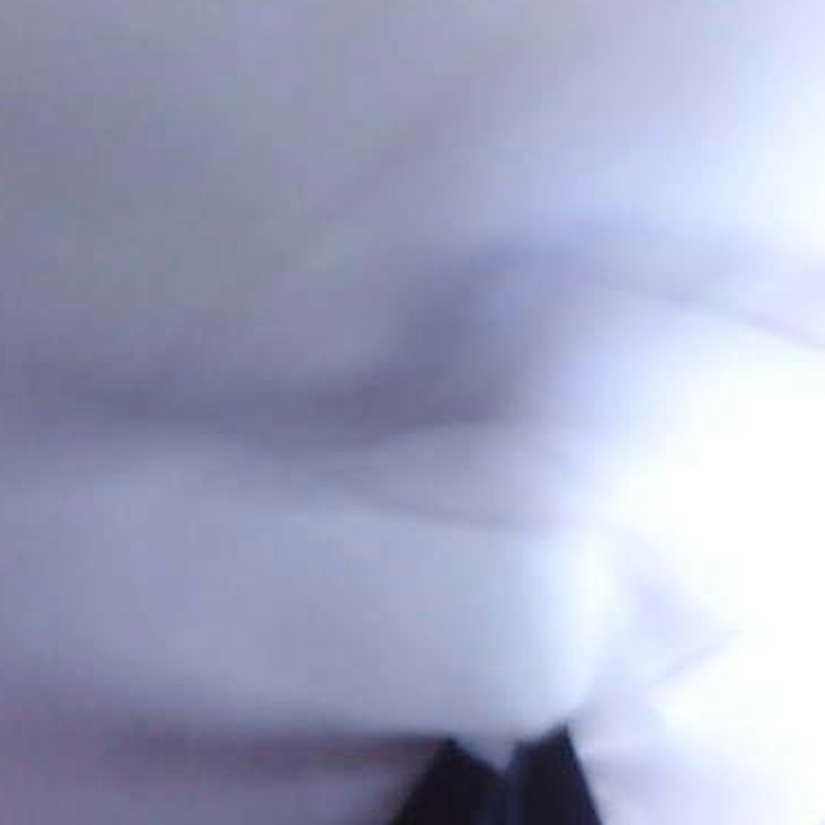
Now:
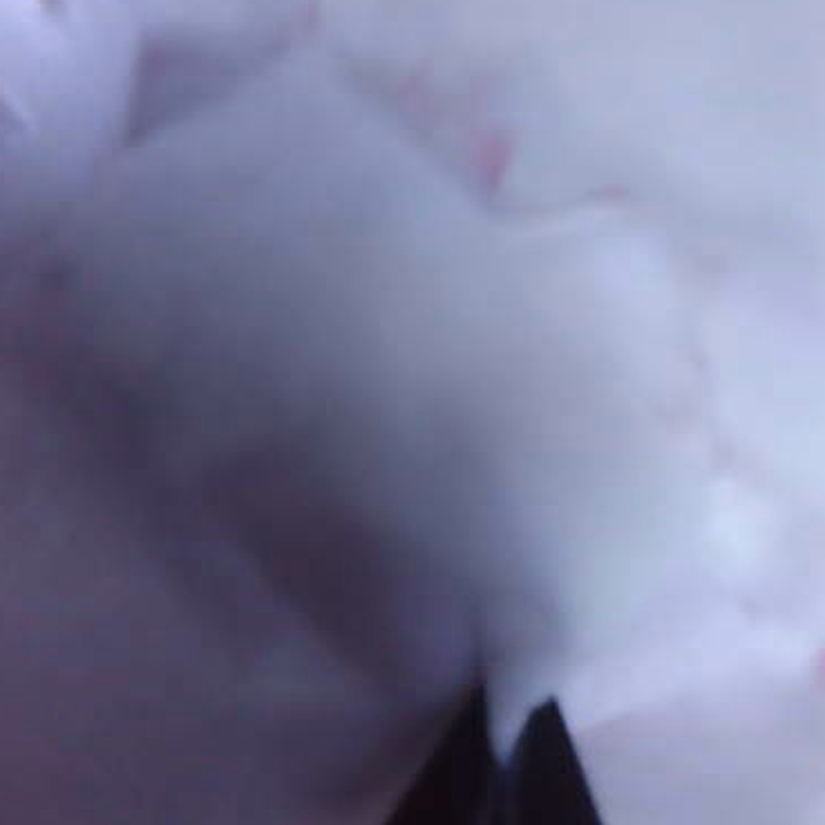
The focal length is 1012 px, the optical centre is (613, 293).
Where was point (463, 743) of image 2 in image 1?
on the gripper
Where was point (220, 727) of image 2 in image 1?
out of view
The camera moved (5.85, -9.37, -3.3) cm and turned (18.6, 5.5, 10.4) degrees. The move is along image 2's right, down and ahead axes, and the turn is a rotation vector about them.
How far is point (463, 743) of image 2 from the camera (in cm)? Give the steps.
Match in image 1: it moves with the camera, so can't triangulate
Estimated depth ≈ 8.4 cm
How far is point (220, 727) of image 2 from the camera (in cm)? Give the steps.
Match in image 1: out of view, so can't triangulate
Estimated depth ≈ 12.0 cm
